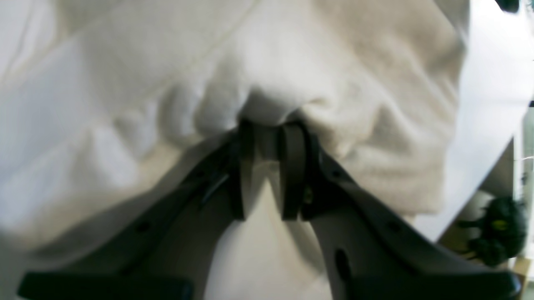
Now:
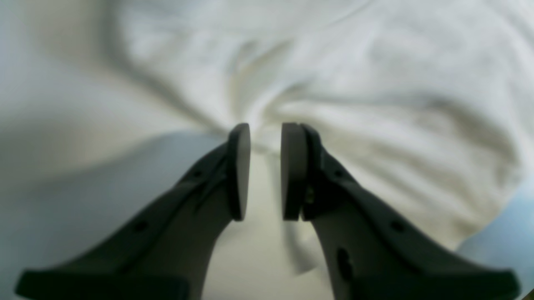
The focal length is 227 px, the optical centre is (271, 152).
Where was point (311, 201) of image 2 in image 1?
on the gripper
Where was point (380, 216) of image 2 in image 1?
on the gripper
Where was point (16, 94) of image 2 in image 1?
out of view
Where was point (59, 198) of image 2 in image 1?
out of view
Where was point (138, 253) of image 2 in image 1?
on the gripper
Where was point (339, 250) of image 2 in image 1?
on the gripper
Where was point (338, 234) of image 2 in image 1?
on the gripper
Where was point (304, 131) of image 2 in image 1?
on the gripper
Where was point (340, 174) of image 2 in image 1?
on the gripper
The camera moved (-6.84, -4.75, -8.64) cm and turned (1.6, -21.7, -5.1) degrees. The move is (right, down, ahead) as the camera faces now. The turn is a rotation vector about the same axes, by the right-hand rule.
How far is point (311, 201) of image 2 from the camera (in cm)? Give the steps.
Match in image 1: it moves with the camera, so can't triangulate
Depth by eye ≈ 9.1 cm
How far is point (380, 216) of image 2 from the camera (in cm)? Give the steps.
Match in image 1: it moves with the camera, so can't triangulate
Depth by eye ≈ 6.3 cm
